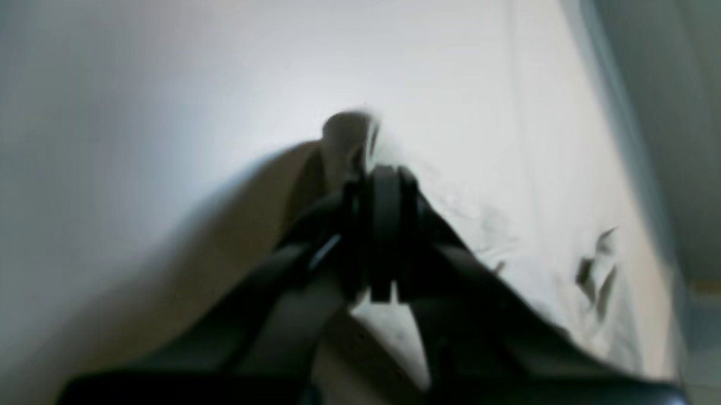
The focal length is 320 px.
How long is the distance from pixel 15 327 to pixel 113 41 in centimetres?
11.9

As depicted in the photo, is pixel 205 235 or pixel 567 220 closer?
pixel 205 235

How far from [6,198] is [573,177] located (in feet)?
1.53

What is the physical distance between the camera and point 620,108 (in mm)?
520

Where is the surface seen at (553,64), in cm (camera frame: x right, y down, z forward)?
(23.9, -17.1, 39.1)

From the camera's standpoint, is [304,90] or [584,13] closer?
[304,90]

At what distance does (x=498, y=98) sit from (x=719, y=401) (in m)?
0.73

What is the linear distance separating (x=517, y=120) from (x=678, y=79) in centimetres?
40.5

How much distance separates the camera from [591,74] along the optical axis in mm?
464

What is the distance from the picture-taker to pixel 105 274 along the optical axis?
5.19 inches

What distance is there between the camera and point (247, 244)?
162 millimetres

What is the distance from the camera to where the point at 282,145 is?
0.593 feet

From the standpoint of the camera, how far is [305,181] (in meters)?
0.18

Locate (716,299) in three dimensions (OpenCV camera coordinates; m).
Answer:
(0.743, 0.203, 0.627)

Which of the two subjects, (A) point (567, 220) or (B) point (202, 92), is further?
(A) point (567, 220)

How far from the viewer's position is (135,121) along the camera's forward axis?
145mm

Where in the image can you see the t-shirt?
(345, 133)

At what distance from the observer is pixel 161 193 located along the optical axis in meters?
0.15
